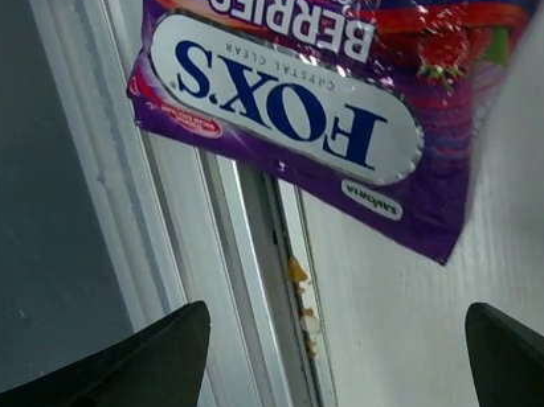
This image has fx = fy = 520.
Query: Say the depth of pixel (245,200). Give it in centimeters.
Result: Approximately 21.7 cm
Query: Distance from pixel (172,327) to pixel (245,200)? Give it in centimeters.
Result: Approximately 10.1 cm
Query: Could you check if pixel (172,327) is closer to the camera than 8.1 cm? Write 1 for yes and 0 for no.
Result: 0
